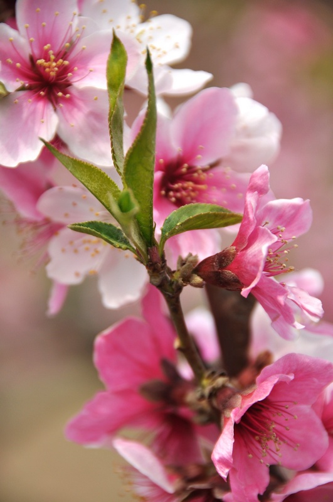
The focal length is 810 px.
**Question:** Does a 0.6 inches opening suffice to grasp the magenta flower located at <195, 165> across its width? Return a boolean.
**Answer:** False

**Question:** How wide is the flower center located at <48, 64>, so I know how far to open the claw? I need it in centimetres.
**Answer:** About 1.6 centimetres.

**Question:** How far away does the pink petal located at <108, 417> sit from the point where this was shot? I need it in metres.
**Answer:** About 0.155 metres.

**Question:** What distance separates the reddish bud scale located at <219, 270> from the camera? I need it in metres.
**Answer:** About 0.127 metres.

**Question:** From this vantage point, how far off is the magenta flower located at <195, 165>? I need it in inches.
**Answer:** About 5.8 inches.

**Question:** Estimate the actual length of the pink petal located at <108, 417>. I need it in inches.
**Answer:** About 0.7 inches.

